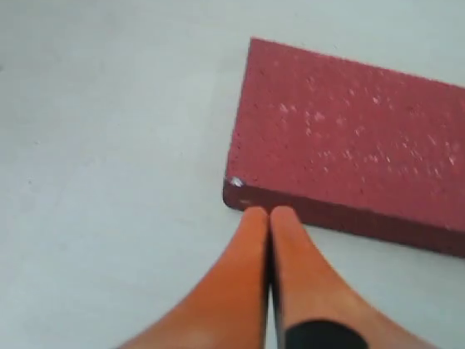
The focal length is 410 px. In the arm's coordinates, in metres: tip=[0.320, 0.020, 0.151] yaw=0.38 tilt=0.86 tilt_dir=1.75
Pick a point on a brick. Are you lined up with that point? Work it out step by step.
Brick: pixel (374, 142)
Spot straight below the gripper: (209, 297)
Gap right in the image: about 0.104 m
Gap up in the image: about 0.099 m
Image right, in the arm's axes = (cos(yaw), sin(yaw)) = (cos(0.38), sin(0.38)) = (0.929, 0.371)
Image up, in the arm's axes = (-sin(yaw), cos(yaw)) = (-0.371, 0.929)
Move = gap right * image right + gap up * image up = 0.104 * (0.929, 0.371) + 0.099 * (-0.371, 0.929) = (0.060, 0.131) m
New position = tip + move = (0.320, 0.020) + (0.060, 0.131) = (0.380, 0.151) m
Length of the move = sqrt(0.060^2 + 0.131^2) = 0.144 m
Lined up (within 0.02 m)? 0.144 >= 0.02, so no
